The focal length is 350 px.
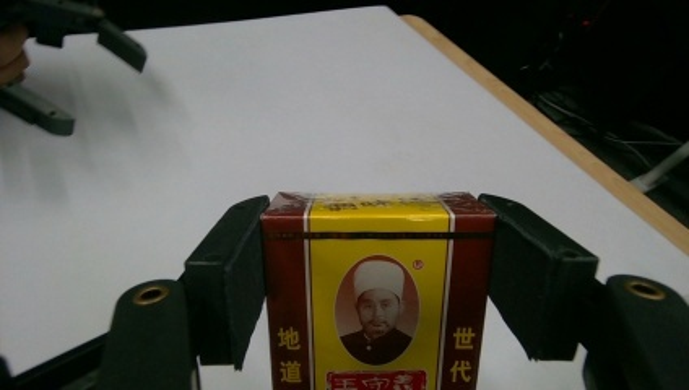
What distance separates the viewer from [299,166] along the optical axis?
0.32m

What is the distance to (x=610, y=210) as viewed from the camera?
0.35 meters

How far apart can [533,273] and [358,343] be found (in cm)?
4.5

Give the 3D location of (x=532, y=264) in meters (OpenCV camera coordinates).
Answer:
(0.038, 0.014, 0.070)

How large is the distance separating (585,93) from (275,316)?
2174 millimetres

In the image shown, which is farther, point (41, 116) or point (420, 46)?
point (420, 46)

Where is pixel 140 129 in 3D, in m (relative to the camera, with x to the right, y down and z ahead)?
(-0.183, -0.059, 0.315)

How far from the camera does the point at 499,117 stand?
42.1 centimetres

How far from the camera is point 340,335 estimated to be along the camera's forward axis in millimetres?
88

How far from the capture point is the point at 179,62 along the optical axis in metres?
0.38

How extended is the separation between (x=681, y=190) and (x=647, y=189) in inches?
8.28

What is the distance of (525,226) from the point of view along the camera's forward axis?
76 millimetres

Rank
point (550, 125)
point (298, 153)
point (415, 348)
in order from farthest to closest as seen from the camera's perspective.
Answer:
1. point (550, 125)
2. point (298, 153)
3. point (415, 348)

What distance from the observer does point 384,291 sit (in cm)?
8.5

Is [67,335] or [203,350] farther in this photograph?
[67,335]

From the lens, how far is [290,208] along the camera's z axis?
0.284 ft

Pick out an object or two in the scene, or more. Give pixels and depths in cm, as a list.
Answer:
- small red-and-yellow box (377, 288): 8.4 cm

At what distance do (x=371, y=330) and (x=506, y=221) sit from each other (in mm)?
42
